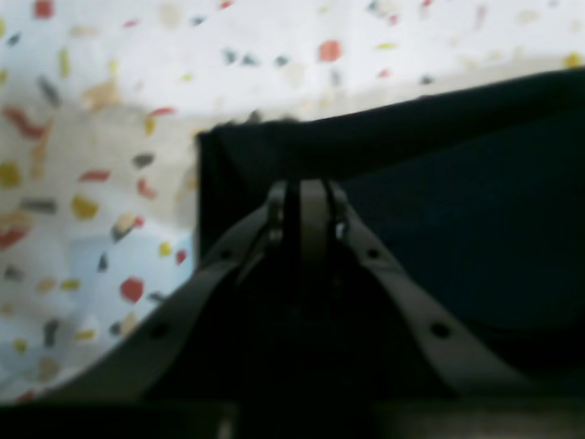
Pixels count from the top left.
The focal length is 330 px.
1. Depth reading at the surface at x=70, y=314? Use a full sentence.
The surface at x=70, y=314 has a depth from the camera of 18.3cm.
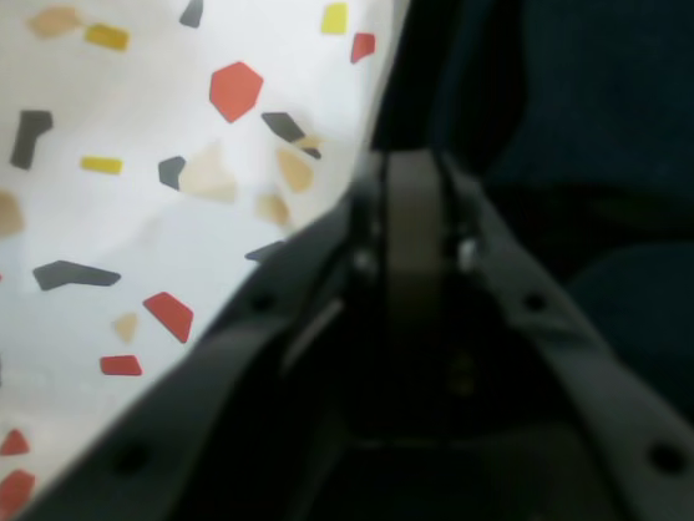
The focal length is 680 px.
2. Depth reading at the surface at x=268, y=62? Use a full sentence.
The surface at x=268, y=62 has a depth from the camera of 16.5cm.
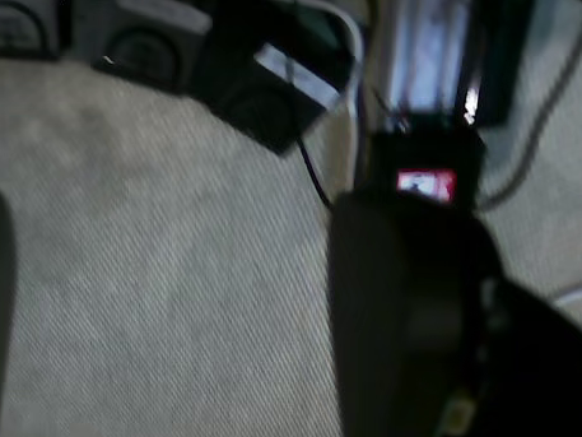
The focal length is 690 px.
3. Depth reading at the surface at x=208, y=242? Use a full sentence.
The surface at x=208, y=242 has a depth from the camera of 66.6cm.
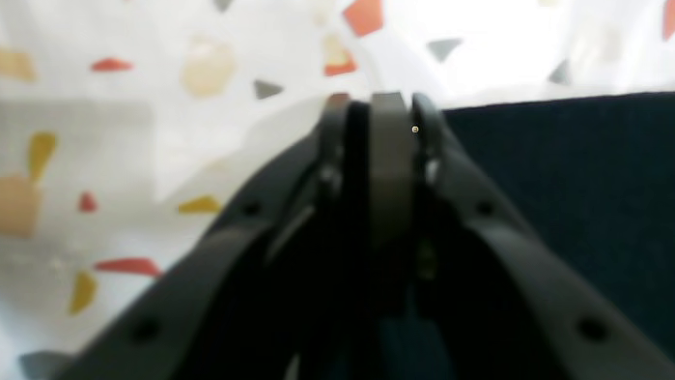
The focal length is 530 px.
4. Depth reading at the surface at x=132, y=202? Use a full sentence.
The surface at x=132, y=202 has a depth from the camera of 11.2cm.
